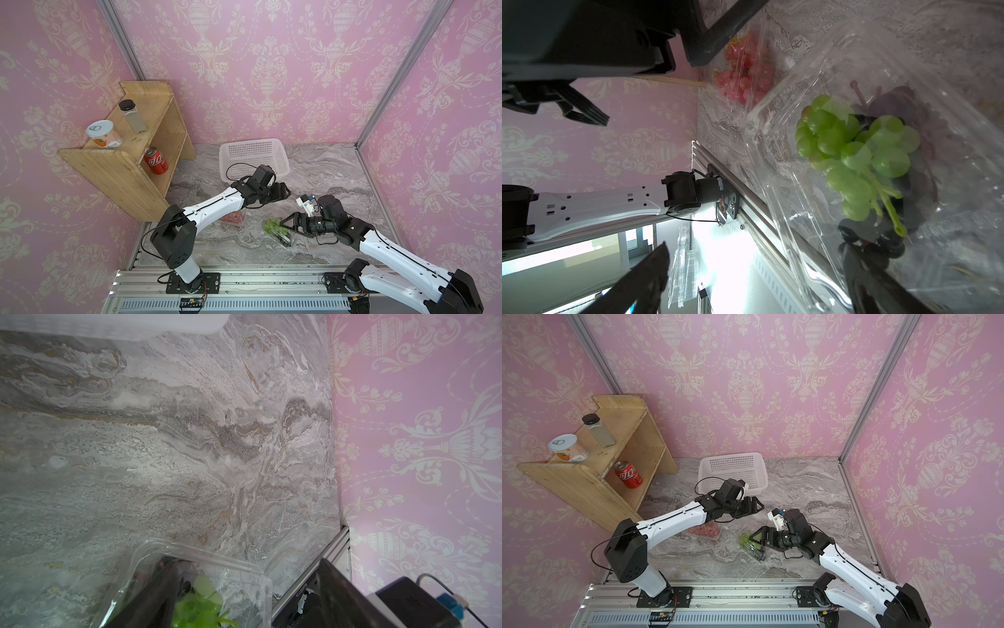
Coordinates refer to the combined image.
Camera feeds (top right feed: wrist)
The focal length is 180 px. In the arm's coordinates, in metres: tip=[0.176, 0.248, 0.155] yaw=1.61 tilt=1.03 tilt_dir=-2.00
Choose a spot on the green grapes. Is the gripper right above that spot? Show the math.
Green grapes: pixel (849, 147)
Where the gripper would land: (876, 203)
Error right in the image ≈ 0.010 m (as if seen from straight overhead; perspective puts the point's pixel left of the landing spot)
Error up in the image ≈ 0.054 m
Image right, in the arm's axes = (cos(yaw), sin(yaw)) = (cos(1.61), sin(1.61)) = (-0.039, 0.999)
Image up, in the arm's axes = (-sin(yaw), cos(yaw)) = (-0.999, -0.039)
Move = error right * image right + error up * image up = 0.010 * (-0.039, 0.999) + 0.054 * (-0.999, -0.039) = (-0.054, 0.008) m
New position = tip + move = (0.176, 0.248) + (-0.054, 0.008) = (0.122, 0.256) m
Distance to move = sqrt((-0.054)^2 + 0.008^2) = 0.055 m
Lined up (within 0.02 m)? 0.055 >= 0.02, so no
